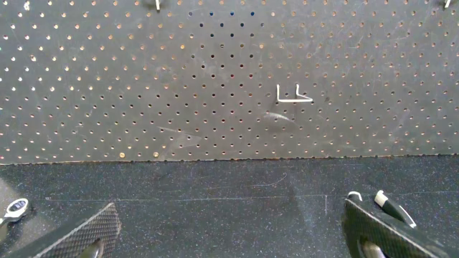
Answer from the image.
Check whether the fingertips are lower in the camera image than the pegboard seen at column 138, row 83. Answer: Yes.
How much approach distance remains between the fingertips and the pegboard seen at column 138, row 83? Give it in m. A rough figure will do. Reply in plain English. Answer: Looking down the gripper's axis, the fingertips are behind the pegboard by 0.24 m.
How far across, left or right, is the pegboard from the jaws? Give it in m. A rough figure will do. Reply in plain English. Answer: The side offset from the fingertips to the pegboard works out to 0.14 m to the left.
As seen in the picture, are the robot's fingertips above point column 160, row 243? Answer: Yes.
